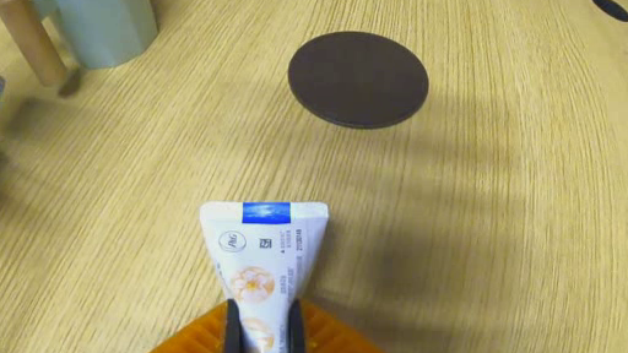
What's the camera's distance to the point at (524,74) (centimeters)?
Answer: 23.6 cm
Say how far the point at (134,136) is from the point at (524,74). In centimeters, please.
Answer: 25.5 cm
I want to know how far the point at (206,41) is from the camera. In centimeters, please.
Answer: 24.1 cm
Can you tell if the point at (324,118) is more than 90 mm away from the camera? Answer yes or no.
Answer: yes
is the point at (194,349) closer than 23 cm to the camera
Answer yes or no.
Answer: yes
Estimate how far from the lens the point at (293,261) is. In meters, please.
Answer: 0.136 m
